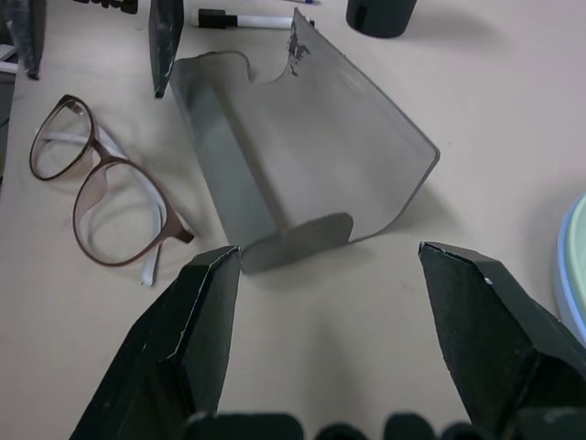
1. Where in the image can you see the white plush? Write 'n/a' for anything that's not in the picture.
n/a
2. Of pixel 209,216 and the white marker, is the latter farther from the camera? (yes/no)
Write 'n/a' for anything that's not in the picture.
Yes.
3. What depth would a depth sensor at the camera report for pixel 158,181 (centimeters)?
Depth: 19.5 cm.
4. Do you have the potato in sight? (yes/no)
No.
